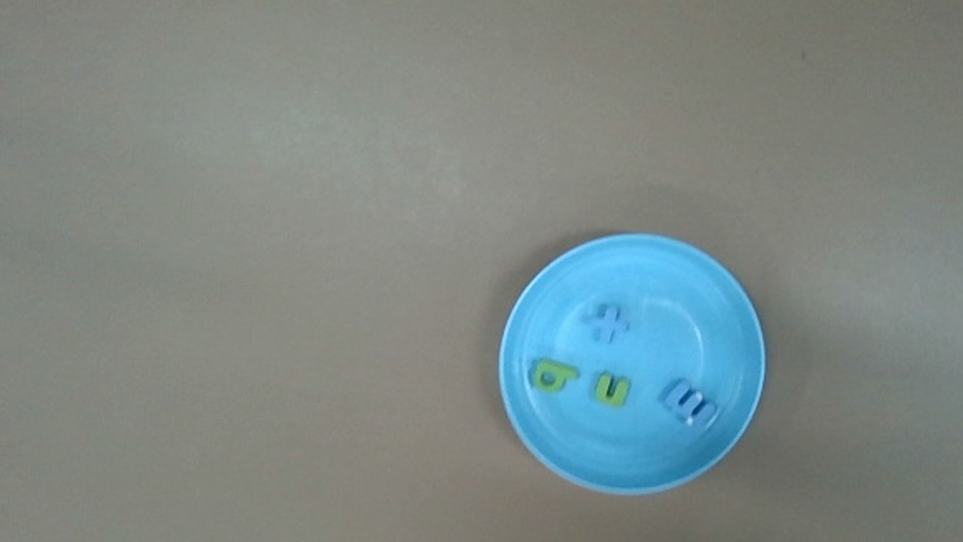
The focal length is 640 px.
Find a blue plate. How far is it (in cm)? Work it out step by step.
Position in the image: (635, 353)
Edges: (499, 363), (764, 363)
Size in the image = 764 - 499 = 265 px
Physical size ≈ 20.1 cm
Depth = focal length * physical size / size in the image = 640 * 20.1 / 265 = 48.5 cm
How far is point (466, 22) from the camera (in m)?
0.47
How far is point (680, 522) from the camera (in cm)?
53.5
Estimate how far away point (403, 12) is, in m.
0.47
